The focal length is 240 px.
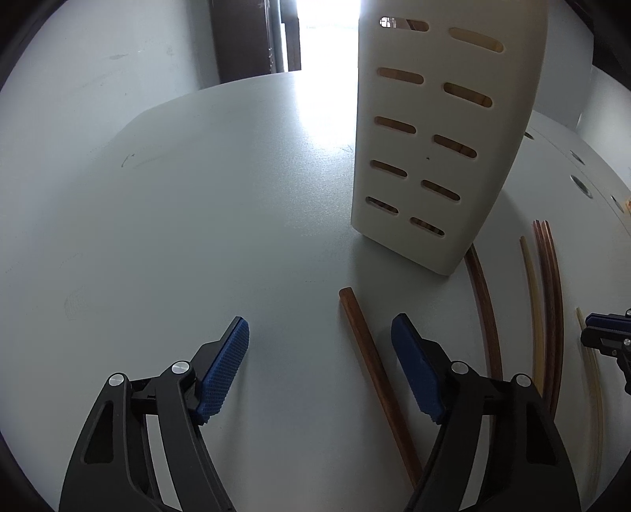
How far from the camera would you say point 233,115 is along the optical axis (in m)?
0.314

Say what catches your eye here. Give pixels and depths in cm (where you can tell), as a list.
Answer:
- doorway (327,35)
- brown chopstick (375,370): 10.4 cm

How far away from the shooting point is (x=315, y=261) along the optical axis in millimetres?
143

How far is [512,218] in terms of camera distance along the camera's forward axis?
16.1 cm

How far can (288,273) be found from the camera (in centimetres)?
13.9

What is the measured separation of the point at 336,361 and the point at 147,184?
10.42 inches

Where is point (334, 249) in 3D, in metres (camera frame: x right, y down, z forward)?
(0.009, -0.006, 0.148)

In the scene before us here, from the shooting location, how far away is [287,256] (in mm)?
146

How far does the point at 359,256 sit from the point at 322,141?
151 mm

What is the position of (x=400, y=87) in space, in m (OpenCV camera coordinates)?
(0.032, -0.067, 0.073)

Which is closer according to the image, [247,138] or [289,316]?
[289,316]

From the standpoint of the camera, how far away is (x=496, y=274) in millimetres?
130

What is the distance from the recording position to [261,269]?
0.141m

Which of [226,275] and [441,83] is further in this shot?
[226,275]

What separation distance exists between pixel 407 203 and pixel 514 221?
13.4 centimetres

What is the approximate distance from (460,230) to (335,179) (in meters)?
0.117

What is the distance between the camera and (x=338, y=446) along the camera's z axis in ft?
0.274

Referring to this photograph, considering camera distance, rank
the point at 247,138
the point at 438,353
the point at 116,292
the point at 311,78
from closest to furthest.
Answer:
the point at 438,353 → the point at 116,292 → the point at 247,138 → the point at 311,78
